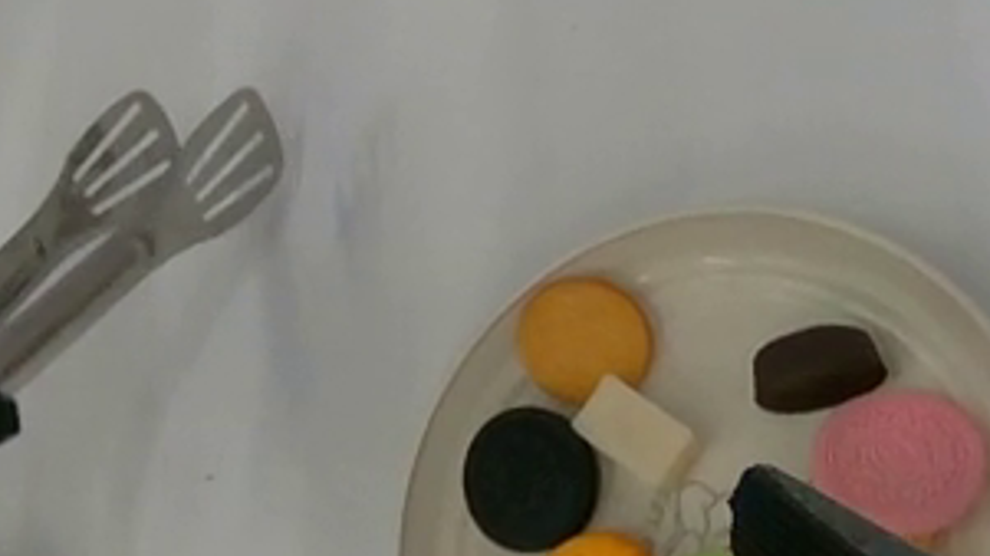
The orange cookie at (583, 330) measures 4.2 centimeters across.
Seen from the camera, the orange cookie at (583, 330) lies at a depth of 40.8 centimeters.
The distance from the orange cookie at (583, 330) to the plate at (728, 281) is 4.7 centimeters.
